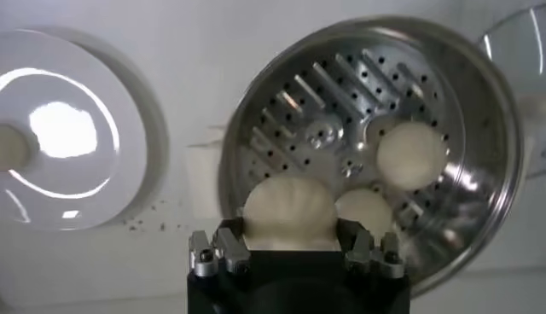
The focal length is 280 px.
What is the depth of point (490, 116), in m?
0.288
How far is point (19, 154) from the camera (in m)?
0.458
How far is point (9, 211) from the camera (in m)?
0.484
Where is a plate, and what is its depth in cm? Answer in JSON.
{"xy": [72, 136], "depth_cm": 45.7}
